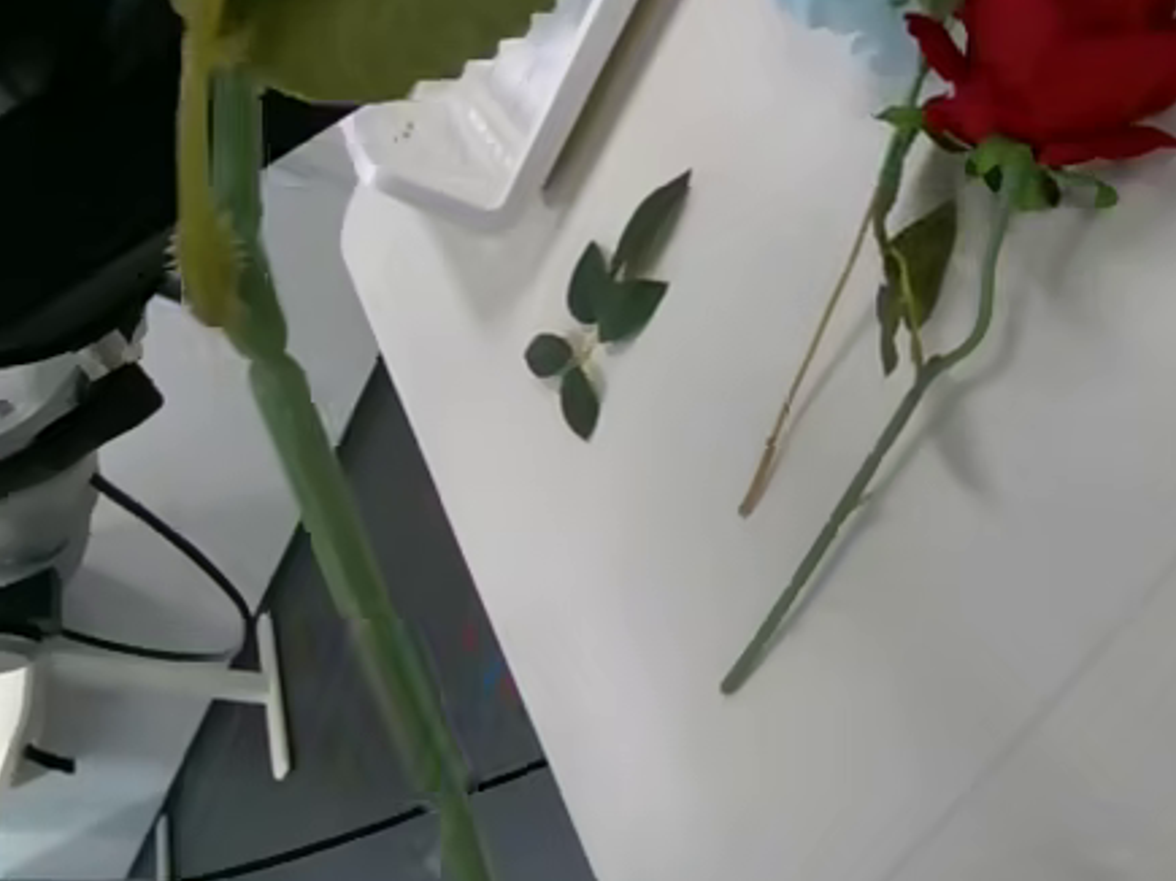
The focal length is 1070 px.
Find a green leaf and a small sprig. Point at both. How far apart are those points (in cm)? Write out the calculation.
Green leaf: pixel (650, 225), depth ~ 60.0 cm
Small sprig: pixel (617, 298), depth ~ 60.7 cm
Gap in the image plane ~ 4.4 cm
Depth gap = 60.7 - 60.0 = 0.7 cm
Distance = sqrt(gap in the image plane**2 + depth gap**2) = sqrt(4.4**2 + 0.7**2) = 4.5 cm
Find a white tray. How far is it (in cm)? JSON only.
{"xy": [477, 166], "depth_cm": 74.5}
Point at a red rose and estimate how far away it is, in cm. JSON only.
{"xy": [1050, 58], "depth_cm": 32.0}
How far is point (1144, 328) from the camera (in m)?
0.342
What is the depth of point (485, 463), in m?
0.711
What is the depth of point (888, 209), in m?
0.425
